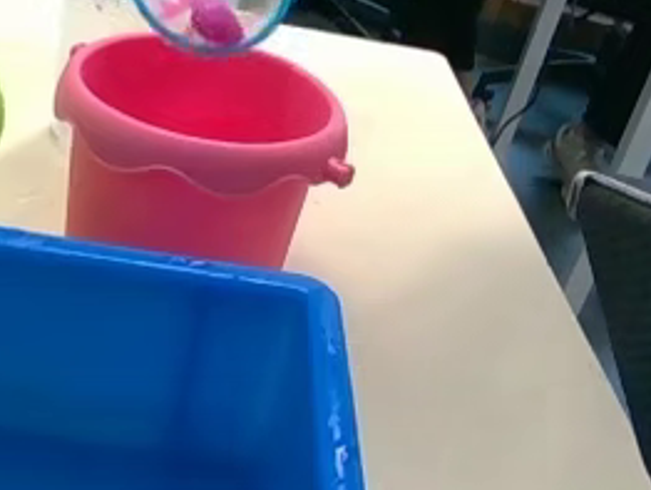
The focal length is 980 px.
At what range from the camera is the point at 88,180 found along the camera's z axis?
38.8cm

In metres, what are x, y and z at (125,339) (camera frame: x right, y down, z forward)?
(-0.062, 0.028, 0.302)

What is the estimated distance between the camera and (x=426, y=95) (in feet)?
2.308

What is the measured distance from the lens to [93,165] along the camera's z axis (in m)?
0.381

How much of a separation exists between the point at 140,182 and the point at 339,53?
1.322 ft

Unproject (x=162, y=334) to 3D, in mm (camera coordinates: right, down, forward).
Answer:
(-51, 26, 302)

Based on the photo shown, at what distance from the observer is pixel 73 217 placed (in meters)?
0.411

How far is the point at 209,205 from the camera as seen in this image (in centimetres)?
36.6

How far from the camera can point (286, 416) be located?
11.66 inches

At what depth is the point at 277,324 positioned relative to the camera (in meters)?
0.303

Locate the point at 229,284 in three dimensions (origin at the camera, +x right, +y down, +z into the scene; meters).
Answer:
(-0.030, 0.011, 0.297)

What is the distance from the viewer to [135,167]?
0.366m

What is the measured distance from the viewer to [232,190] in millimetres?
362
